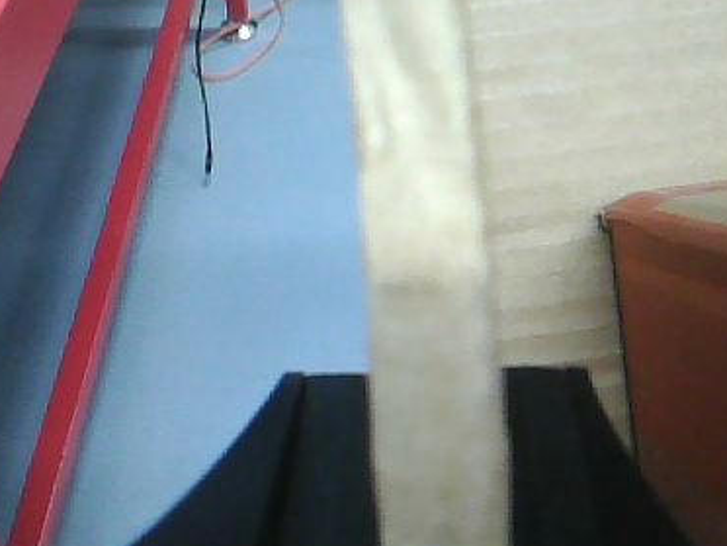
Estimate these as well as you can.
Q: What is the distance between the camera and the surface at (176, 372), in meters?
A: Roughly 1.103 meters
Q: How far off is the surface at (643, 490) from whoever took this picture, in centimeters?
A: Roughly 8.8 centimeters
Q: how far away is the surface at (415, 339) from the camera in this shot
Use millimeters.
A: Roughly 81 millimeters
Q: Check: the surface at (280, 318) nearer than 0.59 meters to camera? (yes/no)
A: No
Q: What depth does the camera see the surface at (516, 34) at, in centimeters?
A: Roughly 23.9 centimeters
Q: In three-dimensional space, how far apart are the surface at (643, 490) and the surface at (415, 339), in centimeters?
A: Roughly 2.6 centimeters
